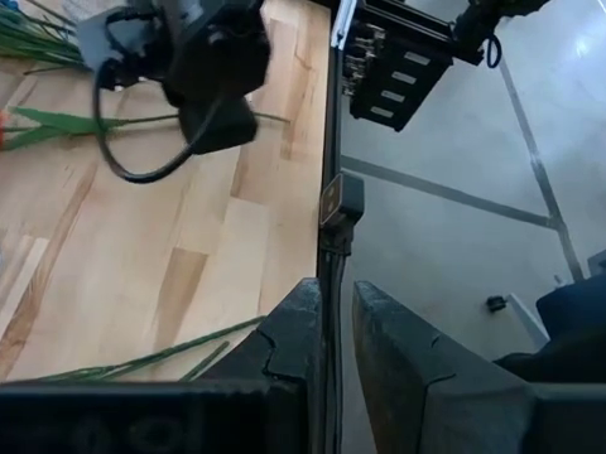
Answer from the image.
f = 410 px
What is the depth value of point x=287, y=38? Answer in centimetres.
Approx. 59.1 centimeters.
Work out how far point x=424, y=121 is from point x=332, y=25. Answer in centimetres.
Approx. 161.6 centimeters.
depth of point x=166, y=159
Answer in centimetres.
Approx. 40.7 centimeters.
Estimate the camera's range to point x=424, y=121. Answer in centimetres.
Approx. 213.9 centimeters.
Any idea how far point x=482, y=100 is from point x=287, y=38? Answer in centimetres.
Approx. 225.5 centimeters.
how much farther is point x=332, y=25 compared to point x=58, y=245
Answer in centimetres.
Approx. 32.5 centimeters.
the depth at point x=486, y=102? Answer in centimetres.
Approx. 247.5 centimeters.
